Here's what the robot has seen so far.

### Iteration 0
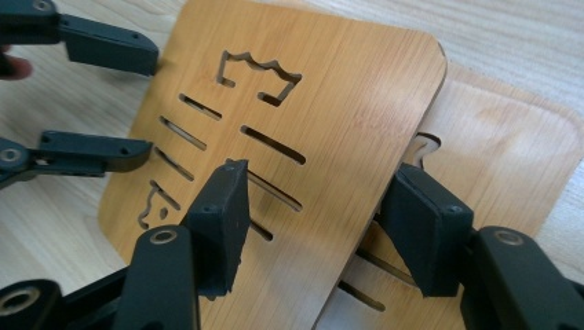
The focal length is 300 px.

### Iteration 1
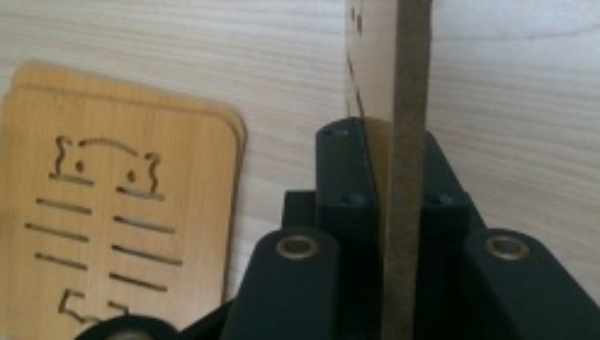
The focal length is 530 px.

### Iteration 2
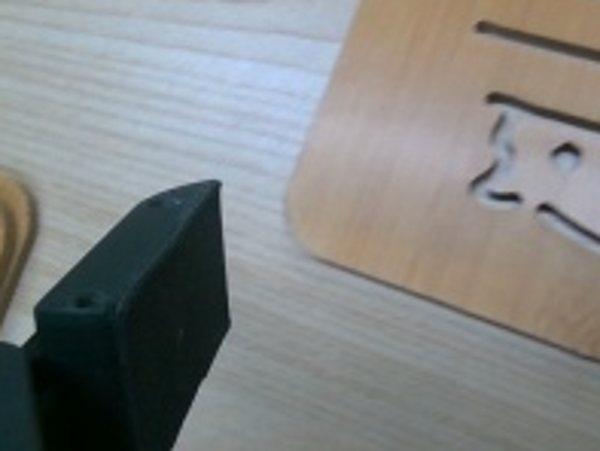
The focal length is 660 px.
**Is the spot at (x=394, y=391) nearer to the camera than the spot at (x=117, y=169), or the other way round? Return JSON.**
{"answer": "spot at (x=394, y=391)"}

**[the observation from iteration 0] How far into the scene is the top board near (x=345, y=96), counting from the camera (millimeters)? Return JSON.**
{"answer_mm": 94}

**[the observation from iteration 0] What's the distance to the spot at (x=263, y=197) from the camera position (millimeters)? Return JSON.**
{"answer_mm": 106}

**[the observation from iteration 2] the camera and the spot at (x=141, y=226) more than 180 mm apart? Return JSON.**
{"answer": false}

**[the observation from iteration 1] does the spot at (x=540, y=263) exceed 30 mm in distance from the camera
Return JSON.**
{"answer": true}

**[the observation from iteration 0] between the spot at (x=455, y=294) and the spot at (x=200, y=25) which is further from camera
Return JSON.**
{"answer": "spot at (x=200, y=25)"}

